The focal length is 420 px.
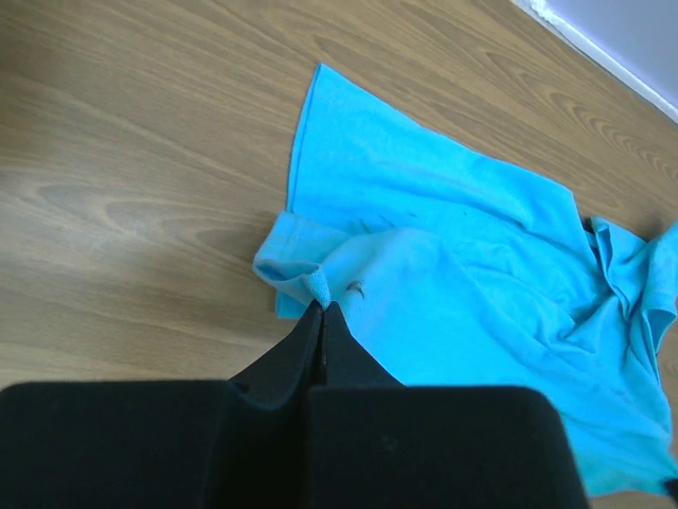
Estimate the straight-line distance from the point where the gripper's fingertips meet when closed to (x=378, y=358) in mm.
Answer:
193

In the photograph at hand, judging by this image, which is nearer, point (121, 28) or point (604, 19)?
point (121, 28)

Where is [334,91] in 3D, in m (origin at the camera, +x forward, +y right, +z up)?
(0.321, -0.006, 0.130)

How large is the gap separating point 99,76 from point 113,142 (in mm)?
41

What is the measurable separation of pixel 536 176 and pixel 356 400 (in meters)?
0.41

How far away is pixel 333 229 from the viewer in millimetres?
317

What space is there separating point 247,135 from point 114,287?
134 millimetres

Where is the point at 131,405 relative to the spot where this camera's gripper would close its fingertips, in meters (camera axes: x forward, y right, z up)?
(-0.117, -0.010, 0.007)

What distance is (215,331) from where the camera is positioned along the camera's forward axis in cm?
28.2

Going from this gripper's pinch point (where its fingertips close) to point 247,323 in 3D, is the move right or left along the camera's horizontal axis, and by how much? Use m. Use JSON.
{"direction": "left", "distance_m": 0.060}

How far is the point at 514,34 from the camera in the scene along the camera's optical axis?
0.41 m

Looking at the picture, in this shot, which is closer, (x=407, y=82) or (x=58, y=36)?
(x=58, y=36)

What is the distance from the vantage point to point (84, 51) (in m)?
0.25

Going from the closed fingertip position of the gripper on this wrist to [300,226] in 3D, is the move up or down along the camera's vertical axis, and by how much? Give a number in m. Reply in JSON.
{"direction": "up", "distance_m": 0.043}

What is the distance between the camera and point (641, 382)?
0.44m

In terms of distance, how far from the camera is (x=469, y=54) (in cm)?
38.0

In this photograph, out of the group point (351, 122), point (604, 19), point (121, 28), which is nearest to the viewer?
point (121, 28)

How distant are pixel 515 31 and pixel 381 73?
170mm

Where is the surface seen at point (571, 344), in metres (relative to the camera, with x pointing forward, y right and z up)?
(0.409, 0.229, -0.084)

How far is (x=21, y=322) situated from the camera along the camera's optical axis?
0.24 meters

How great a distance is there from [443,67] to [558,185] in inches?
6.19

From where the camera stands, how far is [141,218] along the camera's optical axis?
0.26 metres

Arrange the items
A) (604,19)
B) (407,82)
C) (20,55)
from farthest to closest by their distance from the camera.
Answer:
(604,19)
(407,82)
(20,55)

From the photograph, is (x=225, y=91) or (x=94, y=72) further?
(x=225, y=91)

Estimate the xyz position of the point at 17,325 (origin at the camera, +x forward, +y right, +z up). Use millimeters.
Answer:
(236, -186, -38)

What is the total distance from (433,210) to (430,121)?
0.256 feet

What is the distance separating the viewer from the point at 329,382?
0.260 feet
